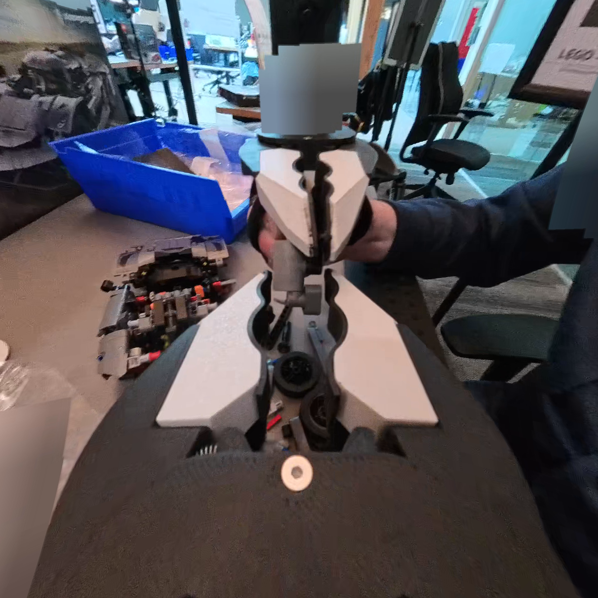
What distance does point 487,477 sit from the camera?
5.2cm

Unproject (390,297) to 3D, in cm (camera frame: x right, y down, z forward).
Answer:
(11.2, -0.2, 30.8)

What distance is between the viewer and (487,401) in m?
0.358

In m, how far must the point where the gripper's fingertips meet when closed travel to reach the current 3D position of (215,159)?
0.451

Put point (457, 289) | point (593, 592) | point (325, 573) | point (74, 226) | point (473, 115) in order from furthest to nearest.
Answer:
point (473, 115) → point (457, 289) → point (74, 226) → point (593, 592) → point (325, 573)

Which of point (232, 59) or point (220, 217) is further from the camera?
point (232, 59)

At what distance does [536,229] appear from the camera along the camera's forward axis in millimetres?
285

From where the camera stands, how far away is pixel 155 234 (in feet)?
1.316

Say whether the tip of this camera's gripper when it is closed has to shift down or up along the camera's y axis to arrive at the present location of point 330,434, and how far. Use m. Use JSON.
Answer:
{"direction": "down", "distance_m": 0.123}

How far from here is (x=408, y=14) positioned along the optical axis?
1.186 meters

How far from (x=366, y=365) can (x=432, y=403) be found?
0.77 inches

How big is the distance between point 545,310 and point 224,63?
19.595 feet

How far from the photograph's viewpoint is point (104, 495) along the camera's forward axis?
0.049 meters

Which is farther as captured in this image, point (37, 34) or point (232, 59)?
point (232, 59)

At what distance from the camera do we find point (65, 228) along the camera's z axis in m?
0.393

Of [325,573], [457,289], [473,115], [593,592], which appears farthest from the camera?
[473,115]

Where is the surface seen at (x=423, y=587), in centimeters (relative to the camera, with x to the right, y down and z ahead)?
(1.8, 4.2, 3.7)

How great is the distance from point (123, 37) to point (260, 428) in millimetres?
3327

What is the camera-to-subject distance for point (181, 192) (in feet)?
1.135

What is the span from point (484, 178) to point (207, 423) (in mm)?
3753

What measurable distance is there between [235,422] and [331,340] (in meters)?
0.221

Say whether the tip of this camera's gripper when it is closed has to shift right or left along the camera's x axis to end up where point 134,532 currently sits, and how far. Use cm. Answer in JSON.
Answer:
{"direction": "left", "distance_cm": 2.8}

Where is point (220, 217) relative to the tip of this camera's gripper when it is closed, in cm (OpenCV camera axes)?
(-11.2, -10.1, 20.4)

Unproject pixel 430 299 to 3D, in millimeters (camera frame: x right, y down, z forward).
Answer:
(748, 3, 1426)

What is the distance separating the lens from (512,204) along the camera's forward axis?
0.973 ft

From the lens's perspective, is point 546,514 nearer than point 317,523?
No

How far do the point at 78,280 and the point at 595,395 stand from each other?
1.759ft
